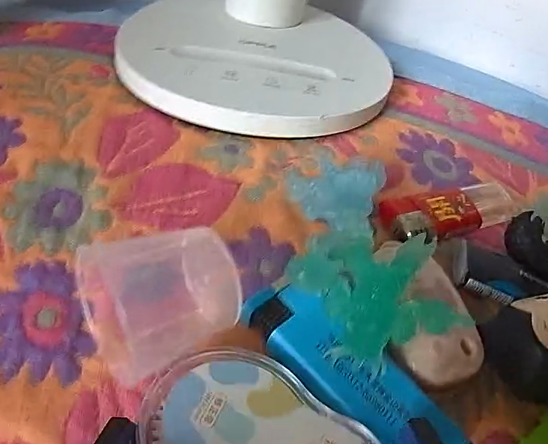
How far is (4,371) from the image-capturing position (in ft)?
0.379

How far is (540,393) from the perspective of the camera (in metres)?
0.124

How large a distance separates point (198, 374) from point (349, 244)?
0.063 metres

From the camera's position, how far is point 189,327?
118 mm

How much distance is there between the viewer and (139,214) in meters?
0.166

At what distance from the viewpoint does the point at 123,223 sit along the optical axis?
6.36 inches

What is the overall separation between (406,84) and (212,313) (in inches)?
8.63

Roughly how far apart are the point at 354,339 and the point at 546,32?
1.183 ft

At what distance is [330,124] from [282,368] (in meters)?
0.130

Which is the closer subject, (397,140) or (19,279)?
(19,279)

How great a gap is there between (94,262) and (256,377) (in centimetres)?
5.1

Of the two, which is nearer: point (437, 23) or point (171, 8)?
point (171, 8)

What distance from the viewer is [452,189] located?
20.0cm

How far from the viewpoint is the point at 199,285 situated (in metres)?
0.117

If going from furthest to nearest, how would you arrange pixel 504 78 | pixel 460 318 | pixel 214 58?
1. pixel 504 78
2. pixel 214 58
3. pixel 460 318

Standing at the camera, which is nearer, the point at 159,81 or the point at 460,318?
the point at 460,318

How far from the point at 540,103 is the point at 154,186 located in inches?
12.73

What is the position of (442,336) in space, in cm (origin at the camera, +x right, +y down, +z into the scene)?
(5.7, 3.7, 14.3)

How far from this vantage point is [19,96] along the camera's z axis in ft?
0.670

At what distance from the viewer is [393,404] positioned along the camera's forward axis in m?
0.121

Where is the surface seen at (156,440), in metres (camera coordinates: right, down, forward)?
(-0.029, 0.053, 0.100)

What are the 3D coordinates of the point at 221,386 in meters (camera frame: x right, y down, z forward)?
(-0.013, 0.041, 0.109)

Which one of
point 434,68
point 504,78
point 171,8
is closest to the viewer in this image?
point 171,8
